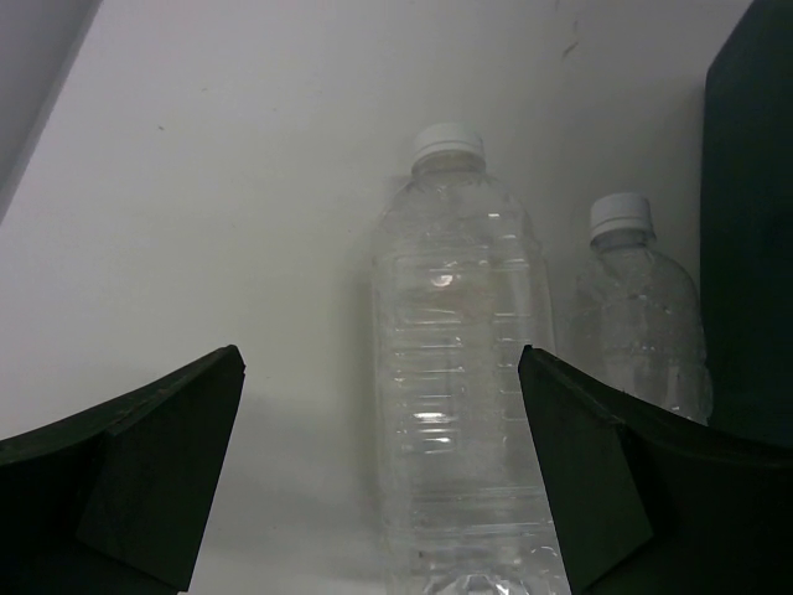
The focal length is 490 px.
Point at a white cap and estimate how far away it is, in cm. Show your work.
Location: (615, 211)
Opposite edges: (590, 216), (650, 214)
Span in pixels = sqrt((650 - 590)^2 + (216 - 214)^2) = 60 px
Actual span ≈ 2.9 cm
Depth = focal length * actual span / span in pixels = 490 * 2.9 / 60 = 23.7 cm
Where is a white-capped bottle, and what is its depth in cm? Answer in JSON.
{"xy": [637, 337], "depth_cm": 21.6}
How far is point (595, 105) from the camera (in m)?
0.310
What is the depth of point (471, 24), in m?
0.333
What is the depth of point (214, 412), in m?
0.127
